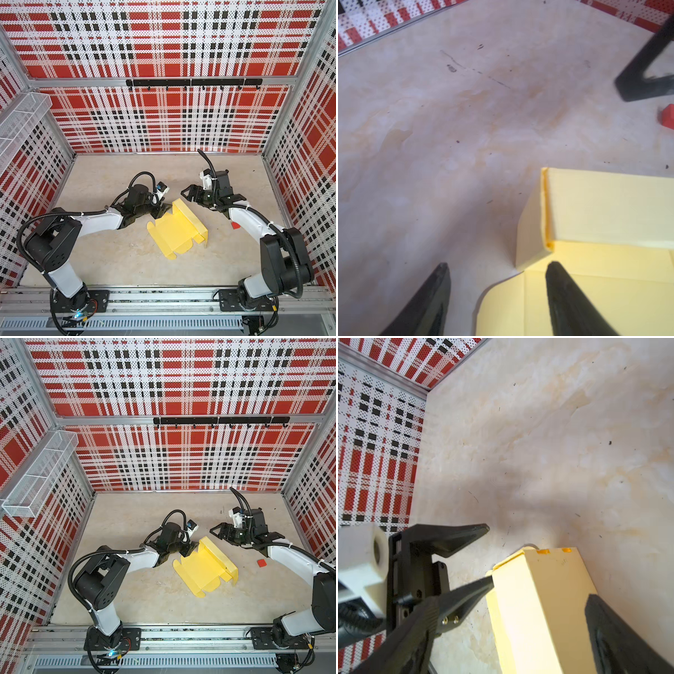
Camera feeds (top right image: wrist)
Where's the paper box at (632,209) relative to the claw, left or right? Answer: Pretty sure it's right.
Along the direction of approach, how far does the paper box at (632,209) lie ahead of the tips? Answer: About 0.5 inches, forward only.
